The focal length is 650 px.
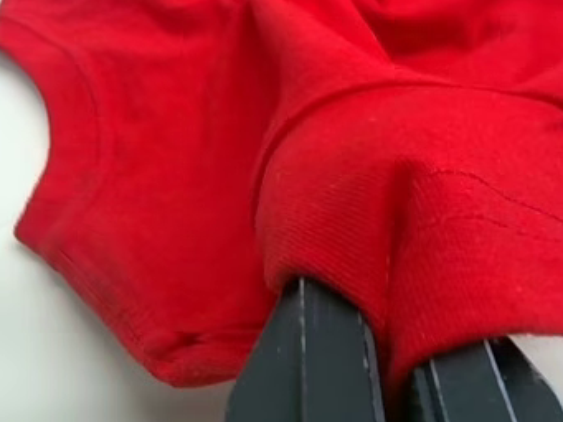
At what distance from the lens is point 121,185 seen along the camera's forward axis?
21.2cm

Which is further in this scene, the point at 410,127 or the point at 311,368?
the point at 410,127

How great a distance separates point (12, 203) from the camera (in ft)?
0.75

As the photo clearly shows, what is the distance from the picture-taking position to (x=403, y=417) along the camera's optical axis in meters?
0.07

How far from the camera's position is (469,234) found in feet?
0.23

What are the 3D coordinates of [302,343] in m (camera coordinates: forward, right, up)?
(0.064, 0.002, -0.013)

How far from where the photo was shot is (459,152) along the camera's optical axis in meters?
0.08

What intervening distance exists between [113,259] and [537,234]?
5.32 inches

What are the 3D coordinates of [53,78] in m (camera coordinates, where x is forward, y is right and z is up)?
(0.258, -0.091, 0.053)

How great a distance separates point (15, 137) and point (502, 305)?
9.12 inches

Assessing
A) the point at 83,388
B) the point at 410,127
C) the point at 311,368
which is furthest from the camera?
the point at 83,388

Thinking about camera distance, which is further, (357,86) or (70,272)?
(70,272)

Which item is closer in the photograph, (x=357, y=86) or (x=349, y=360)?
(x=349, y=360)

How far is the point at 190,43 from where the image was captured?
25.7 centimetres

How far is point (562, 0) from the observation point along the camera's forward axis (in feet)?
0.74

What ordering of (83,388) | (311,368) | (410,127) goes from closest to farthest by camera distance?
1. (311,368)
2. (410,127)
3. (83,388)

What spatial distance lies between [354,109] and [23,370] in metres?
0.13

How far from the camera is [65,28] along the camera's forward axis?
0.911 ft

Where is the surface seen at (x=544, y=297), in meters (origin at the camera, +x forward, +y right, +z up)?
(0.067, 0.027, -0.009)

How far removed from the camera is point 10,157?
248 millimetres

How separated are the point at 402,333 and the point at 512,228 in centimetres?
1.9

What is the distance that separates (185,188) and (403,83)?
0.343ft
